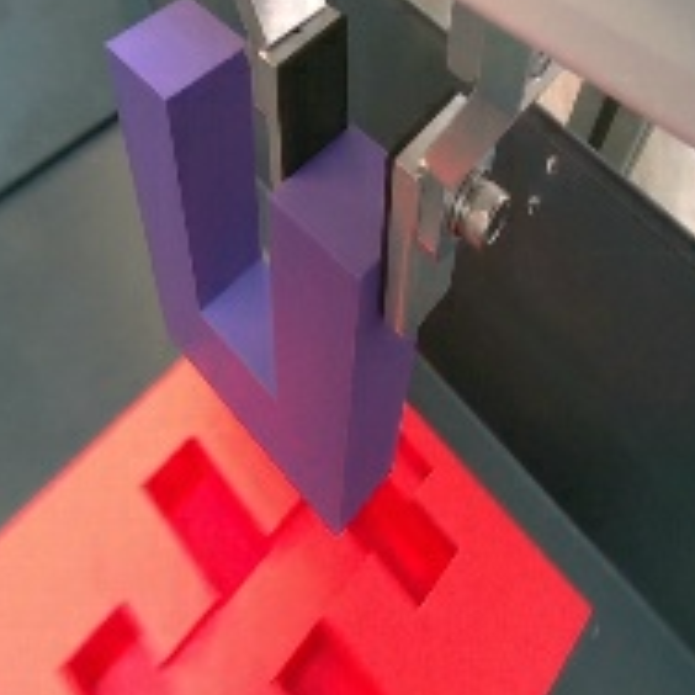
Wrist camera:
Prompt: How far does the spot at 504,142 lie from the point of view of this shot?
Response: around 32.2 cm

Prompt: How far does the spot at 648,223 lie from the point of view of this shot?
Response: around 28.6 cm

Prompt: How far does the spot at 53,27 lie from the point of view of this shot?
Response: around 45.0 cm

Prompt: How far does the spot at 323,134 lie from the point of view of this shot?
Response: around 14.9 cm

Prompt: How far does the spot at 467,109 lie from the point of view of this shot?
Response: around 11.6 cm

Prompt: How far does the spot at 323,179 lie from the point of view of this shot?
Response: around 14.4 cm

